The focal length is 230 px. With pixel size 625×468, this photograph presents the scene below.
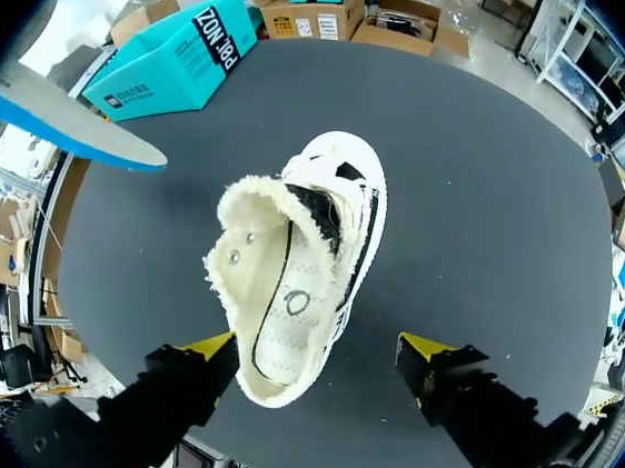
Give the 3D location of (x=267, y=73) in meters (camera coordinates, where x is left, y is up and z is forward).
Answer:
(0.076, 0.271, 0.322)

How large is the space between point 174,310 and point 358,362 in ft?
0.725

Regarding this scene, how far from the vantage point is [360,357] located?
20.1cm

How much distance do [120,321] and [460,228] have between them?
0.474 metres

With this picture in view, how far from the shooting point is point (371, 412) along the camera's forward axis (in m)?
0.182

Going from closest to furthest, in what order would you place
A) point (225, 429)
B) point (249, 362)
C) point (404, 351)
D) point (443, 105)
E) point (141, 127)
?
point (404, 351), point (249, 362), point (225, 429), point (443, 105), point (141, 127)

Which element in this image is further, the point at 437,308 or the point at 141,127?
the point at 141,127

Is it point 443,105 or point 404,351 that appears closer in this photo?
point 404,351

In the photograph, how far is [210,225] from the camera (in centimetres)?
25.8

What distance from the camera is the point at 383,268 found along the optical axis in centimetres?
22.0

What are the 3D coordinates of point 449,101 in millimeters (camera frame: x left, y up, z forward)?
(-203, 201, 263)

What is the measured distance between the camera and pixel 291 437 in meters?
0.183

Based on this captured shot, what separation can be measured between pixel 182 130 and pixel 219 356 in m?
0.367

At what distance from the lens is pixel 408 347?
8.5 centimetres

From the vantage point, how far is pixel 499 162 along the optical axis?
9.03 inches

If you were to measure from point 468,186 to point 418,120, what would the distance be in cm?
10.7

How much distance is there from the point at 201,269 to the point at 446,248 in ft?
0.886

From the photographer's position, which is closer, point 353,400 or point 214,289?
point 353,400

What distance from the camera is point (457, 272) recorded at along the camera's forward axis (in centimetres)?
20.6

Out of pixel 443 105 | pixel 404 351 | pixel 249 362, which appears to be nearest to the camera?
pixel 404 351

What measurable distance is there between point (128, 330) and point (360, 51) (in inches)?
23.08

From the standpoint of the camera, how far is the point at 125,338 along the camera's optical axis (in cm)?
23.9

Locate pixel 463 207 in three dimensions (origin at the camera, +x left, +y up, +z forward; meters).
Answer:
(-0.169, 0.032, 0.222)
